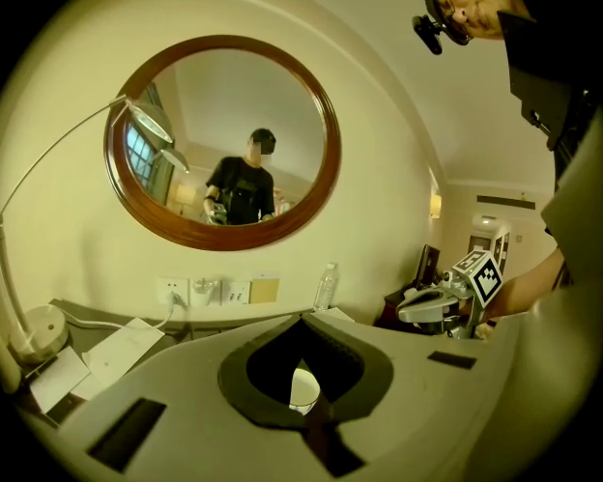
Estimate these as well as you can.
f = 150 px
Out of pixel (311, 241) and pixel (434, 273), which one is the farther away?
pixel (434, 273)
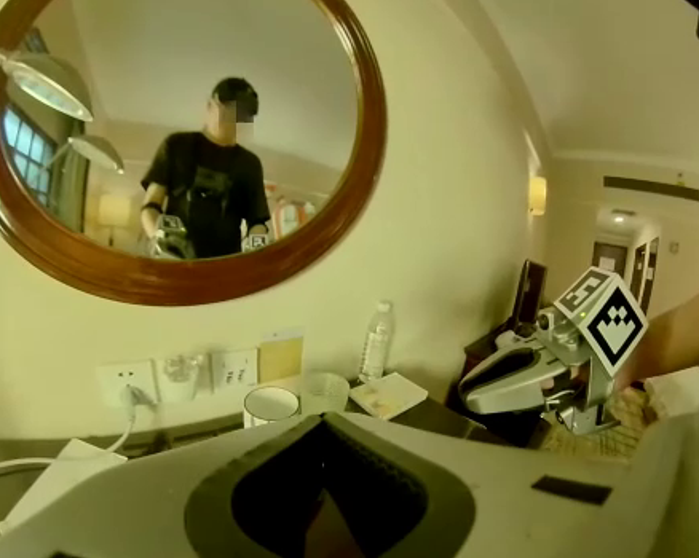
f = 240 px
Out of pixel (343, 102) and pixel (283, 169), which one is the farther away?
pixel (343, 102)
